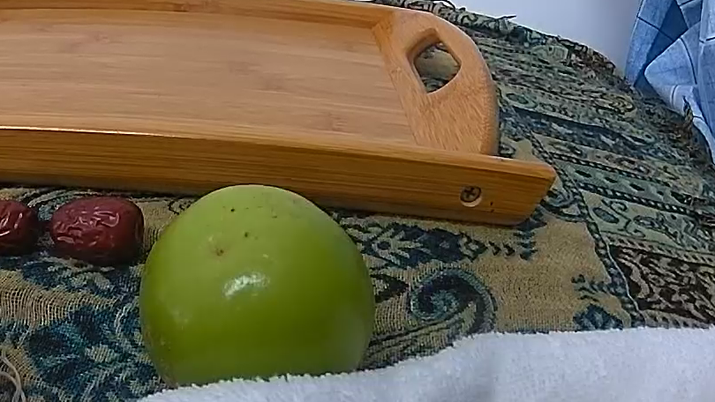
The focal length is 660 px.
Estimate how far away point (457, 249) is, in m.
0.226
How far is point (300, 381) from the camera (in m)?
0.134
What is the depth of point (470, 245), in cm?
23.1
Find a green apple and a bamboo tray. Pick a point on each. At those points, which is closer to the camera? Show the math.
Green apple: pixel (256, 286), depth ≈ 13.8 cm
Bamboo tray: pixel (132, 144), depth ≈ 22.1 cm
Compare the depths: 13.8 < 22.1
Closer to the camera: green apple
